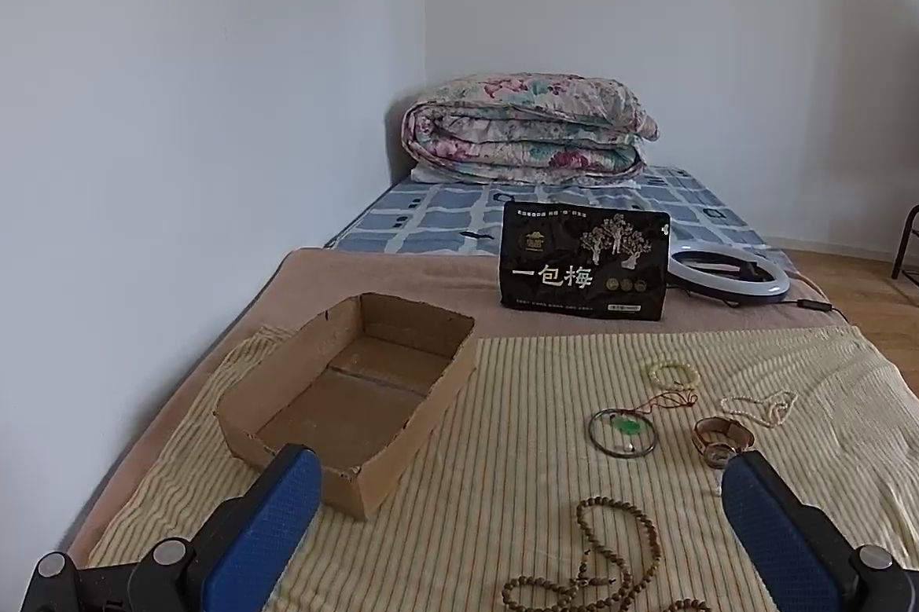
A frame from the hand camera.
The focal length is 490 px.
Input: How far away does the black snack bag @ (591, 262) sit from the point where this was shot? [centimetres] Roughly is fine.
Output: 67 centimetres
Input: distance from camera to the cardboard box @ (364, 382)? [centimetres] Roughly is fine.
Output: 52 centimetres
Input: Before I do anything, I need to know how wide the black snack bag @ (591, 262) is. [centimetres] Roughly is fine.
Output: 15 centimetres
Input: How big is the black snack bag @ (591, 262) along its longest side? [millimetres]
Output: 236 millimetres
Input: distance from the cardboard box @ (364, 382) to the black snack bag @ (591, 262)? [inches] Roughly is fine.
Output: 14 inches
